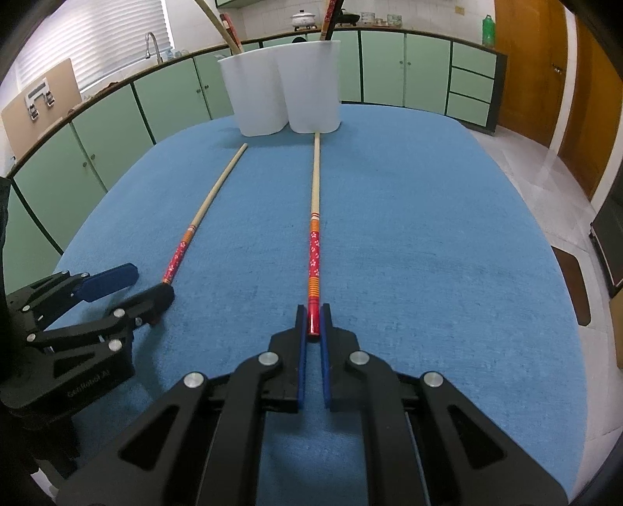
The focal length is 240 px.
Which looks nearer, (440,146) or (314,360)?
(314,360)

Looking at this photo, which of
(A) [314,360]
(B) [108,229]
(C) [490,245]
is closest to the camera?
(A) [314,360]

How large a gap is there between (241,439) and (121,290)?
18.2cm

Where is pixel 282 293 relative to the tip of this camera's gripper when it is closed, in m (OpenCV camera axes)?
(-0.019, -0.013, 0.009)

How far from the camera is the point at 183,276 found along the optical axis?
0.508ft

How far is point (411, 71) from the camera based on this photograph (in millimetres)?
1354

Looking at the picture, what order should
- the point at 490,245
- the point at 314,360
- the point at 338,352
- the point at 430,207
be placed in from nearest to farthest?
the point at 338,352
the point at 314,360
the point at 490,245
the point at 430,207

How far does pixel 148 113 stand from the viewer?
99.9cm

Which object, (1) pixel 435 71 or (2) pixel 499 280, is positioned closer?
(2) pixel 499 280

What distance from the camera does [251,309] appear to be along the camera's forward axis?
13.4cm

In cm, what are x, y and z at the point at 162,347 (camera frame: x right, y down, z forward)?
(-9.4, 5.9, 12.0)

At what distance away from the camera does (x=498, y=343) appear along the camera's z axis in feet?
0.324

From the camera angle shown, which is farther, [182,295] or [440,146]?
[440,146]

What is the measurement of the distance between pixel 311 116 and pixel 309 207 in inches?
5.98

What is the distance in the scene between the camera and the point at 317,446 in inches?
3.29

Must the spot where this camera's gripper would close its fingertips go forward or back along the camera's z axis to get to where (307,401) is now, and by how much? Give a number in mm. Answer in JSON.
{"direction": "back", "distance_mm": 30}

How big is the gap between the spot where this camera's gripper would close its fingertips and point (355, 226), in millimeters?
73

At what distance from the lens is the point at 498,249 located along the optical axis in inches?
5.48

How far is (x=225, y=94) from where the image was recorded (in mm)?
1467

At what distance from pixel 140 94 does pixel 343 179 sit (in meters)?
1.519

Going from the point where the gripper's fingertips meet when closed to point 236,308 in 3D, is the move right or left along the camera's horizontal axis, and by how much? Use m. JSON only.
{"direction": "left", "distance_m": 0.046}

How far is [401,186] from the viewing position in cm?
19.2

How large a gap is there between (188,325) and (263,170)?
6.51 inches

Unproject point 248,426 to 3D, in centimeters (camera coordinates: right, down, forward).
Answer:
(-1.6, 4.3, 4.6)

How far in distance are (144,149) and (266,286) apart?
59.96 inches

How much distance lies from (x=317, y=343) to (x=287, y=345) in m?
0.033

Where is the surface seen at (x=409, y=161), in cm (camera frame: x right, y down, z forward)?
(10.0, -9.5, 21.8)
